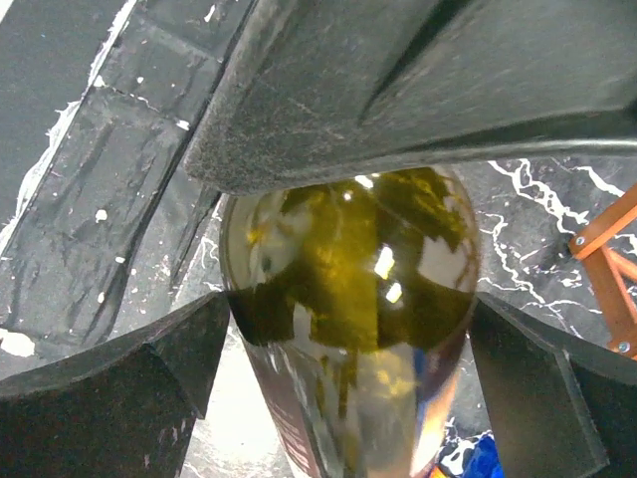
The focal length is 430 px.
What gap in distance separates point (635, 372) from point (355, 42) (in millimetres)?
73

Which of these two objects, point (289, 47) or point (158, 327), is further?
point (158, 327)

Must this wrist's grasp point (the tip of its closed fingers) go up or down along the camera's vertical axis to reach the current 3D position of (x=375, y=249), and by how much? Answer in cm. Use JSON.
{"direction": "up", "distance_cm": 1.8}

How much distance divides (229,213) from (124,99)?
0.213 m

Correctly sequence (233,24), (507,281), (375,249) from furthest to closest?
(507,281) > (233,24) > (375,249)

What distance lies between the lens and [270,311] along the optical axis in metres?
0.106

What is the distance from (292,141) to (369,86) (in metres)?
0.017

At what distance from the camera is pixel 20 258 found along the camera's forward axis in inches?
10.71

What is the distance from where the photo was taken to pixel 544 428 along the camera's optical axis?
86mm

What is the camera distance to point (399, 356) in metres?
0.103

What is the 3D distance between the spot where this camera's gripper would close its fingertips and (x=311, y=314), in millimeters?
50

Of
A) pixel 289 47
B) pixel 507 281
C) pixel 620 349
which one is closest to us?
pixel 289 47

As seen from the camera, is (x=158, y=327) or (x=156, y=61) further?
(x=156, y=61)

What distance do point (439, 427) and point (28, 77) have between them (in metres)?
0.298

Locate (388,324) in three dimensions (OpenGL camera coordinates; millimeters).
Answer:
(16, -20, -99)

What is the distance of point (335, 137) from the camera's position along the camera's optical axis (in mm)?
75

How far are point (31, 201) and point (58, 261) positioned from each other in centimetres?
3.9

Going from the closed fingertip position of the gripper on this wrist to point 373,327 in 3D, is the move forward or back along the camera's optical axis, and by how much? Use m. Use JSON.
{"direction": "back", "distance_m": 0.050}

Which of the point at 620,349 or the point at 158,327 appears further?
the point at 620,349

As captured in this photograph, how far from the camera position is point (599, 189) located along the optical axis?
356mm

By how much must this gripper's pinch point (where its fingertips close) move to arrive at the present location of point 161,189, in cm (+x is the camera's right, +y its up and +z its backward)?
(-11.2, 5.3, -14.3)

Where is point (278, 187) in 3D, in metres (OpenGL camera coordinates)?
(-0.008, 0.010, -0.086)

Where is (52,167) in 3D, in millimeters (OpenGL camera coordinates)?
(-162, 43, -275)

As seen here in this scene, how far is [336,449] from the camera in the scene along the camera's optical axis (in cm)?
12.0

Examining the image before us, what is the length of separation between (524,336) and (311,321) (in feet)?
0.162

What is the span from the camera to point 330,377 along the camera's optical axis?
106mm

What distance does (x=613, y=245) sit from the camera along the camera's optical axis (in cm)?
35.8
